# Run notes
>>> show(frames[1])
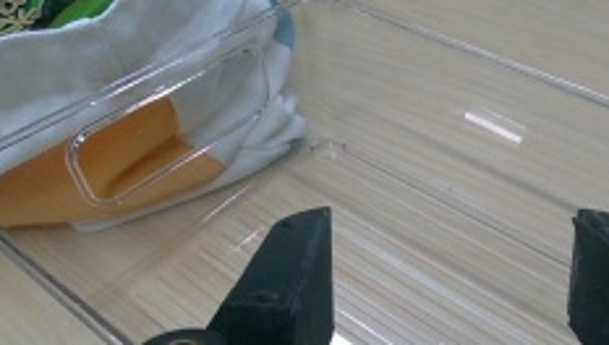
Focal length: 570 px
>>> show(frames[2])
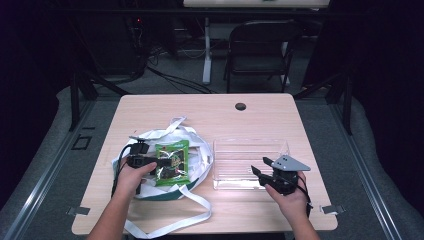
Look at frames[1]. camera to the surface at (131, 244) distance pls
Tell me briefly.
Estimated at 25 centimeters.
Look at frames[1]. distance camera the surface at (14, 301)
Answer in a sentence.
It's about 24 centimeters away.
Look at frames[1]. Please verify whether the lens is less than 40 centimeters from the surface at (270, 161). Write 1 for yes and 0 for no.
1
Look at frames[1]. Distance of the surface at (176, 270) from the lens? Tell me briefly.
Somewhere near 24 centimeters.
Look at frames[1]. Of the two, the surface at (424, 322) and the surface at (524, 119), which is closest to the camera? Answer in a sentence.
The surface at (424, 322) sits closer.
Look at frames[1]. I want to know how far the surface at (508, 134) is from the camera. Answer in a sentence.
The depth is 29 centimeters.
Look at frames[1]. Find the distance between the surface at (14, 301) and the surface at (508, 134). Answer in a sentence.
My estimate is 23 centimeters.
